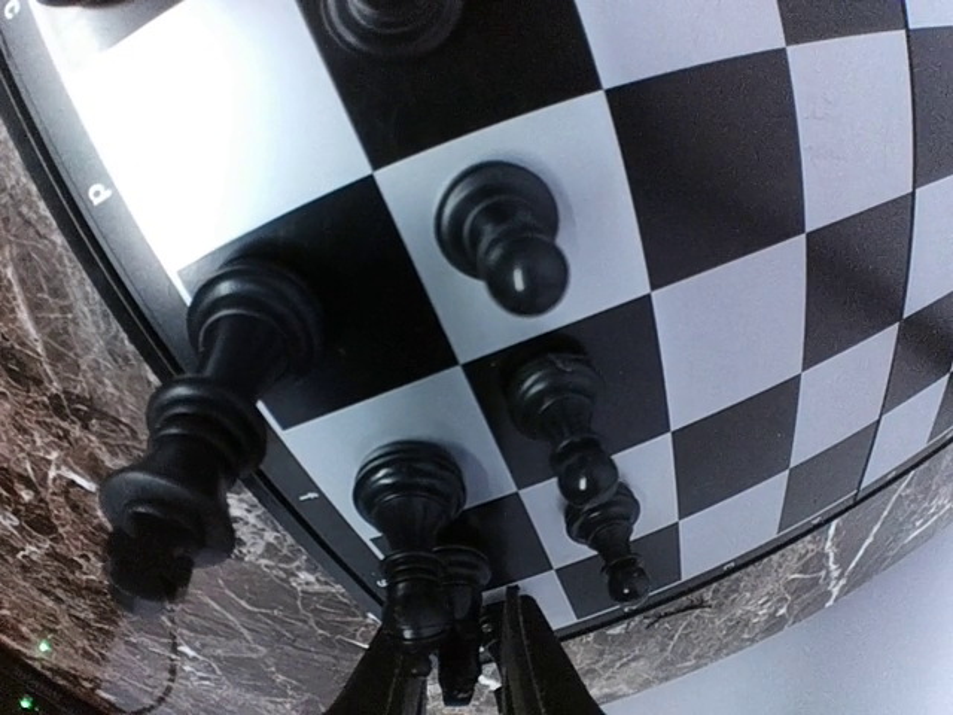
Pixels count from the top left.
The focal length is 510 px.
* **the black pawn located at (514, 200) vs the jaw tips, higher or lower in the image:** Higher.
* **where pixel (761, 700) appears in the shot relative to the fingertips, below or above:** Below.
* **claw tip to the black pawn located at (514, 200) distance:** 7.9cm.
